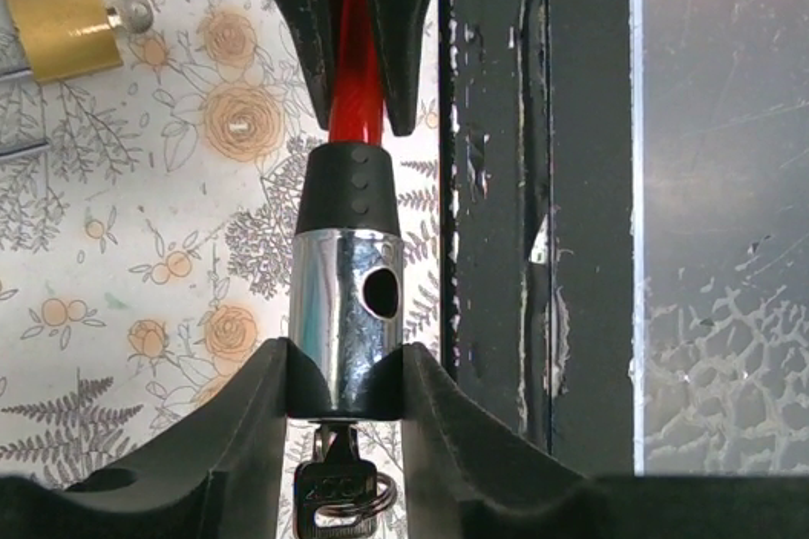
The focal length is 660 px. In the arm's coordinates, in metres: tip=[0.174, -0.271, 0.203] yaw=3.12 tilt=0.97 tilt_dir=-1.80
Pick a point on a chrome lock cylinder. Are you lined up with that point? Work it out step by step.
Chrome lock cylinder: at (347, 308)
Going straight down, the gripper lands at: (346, 351)
Gap right in the picture ~ -0.004 m
Gap up in the picture ~ 0.010 m
Picture right, in the arm's axes = (cos(yaw), sin(yaw)) = (cos(3.12), sin(3.12)) = (-1.000, 0.022)
Picture up, in the arm's axes = (-sin(yaw), cos(yaw)) = (-0.022, -1.000)
Move = gap right * picture right + gap up * picture up = -0.004 * (-1.000, 0.022) + 0.010 * (-0.022, -1.000) = (0.004, -0.010) m
Goal = tip + move = (0.174, -0.271) + (0.004, -0.010) = (0.178, -0.281) m
Distance to move = sqrt(0.004**2 + (-0.010)**2) = 0.011 m
Lined up (within 0.02 m)? 0.011 < 0.02, so yes
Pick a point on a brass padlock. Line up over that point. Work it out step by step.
Brass padlock: at (63, 25)
Going straight down, the gripper lands at: (346, 351)
Gap right in the picture ~ -0.082 m
Gap up in the picture ~ 0.135 m
Picture right, in the arm's axes = (cos(yaw), sin(yaw)) = (cos(3.12), sin(3.12)) = (-1.000, 0.022)
Picture up, in the arm's axes = (-sin(yaw), cos(yaw)) = (-0.022, -1.000)
Move = gap right * picture right + gap up * picture up = -0.082 * (-1.000, 0.022) + 0.135 * (-0.022, -1.000) = (0.079, -0.137) m
Goal = tip + move = (0.174, -0.271) + (0.079, -0.137) = (0.253, -0.408) m
Distance to move = sqrt(0.079**2 + (-0.137)**2) = 0.158 m
Already lined up (within 0.02 m)? 0.158 >= 0.02, so no
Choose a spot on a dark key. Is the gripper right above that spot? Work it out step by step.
Dark key: at (334, 484)
Going straight down, the gripper lands at: (346, 351)
Gap right in the picture ~ -0.005 m
Gap up in the picture ~ -0.026 m
Picture right, in the arm's axes = (cos(yaw), sin(yaw)) = (cos(3.12), sin(3.12)) = (-1.000, 0.022)
Picture up, in the arm's axes = (-sin(yaw), cos(yaw)) = (-0.022, -1.000)
Move = gap right * picture right + gap up * picture up = -0.005 * (-1.000, 0.022) + (-0.026) * (-0.022, -1.000) = (0.006, 0.026) m
Goal = tip + move = (0.174, -0.271) + (0.006, 0.026) = (0.180, -0.245) m
Distance to move = sqrt(0.006**2 + 0.026**2) = 0.027 m
Lined up (within 0.02 m)? 0.027 >= 0.02, so no
